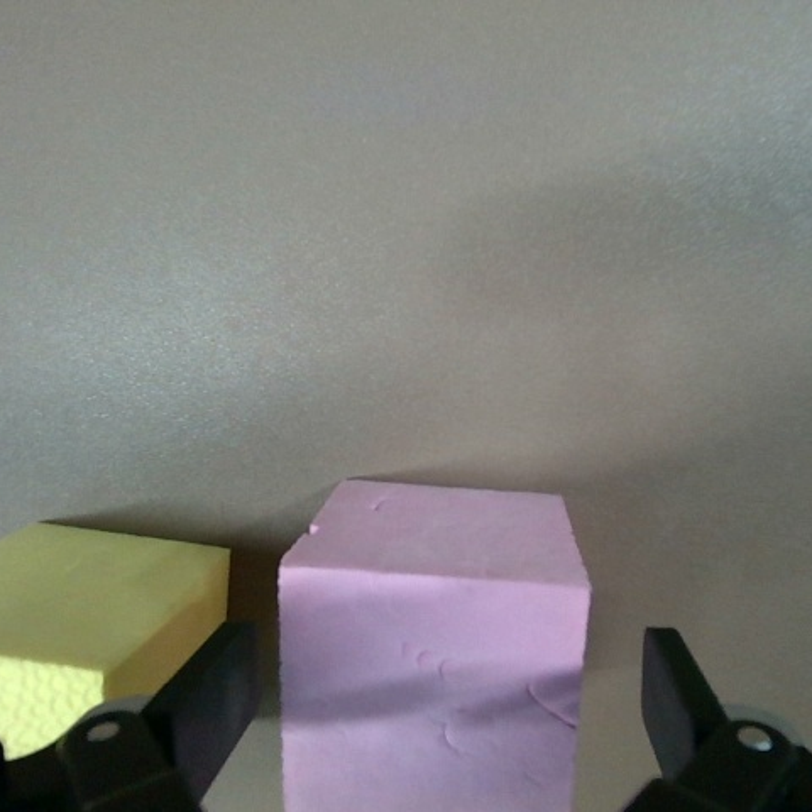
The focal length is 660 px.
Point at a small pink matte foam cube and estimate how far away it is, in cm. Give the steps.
Pixel: (437, 601)
Edge pixels: (281, 646), (584, 646)
Size in the image = 584 - 281 = 303 px
Physical size ≈ 6.2 cm
Distance from the camera = focal length * physical size / size in the image = 660 * 6.2 / 303 = 13.5 cm
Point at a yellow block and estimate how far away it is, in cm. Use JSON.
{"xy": [68, 618], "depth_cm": 15.0}
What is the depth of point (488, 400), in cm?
18.5
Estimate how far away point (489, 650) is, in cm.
13.4
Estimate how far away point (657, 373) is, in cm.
18.2
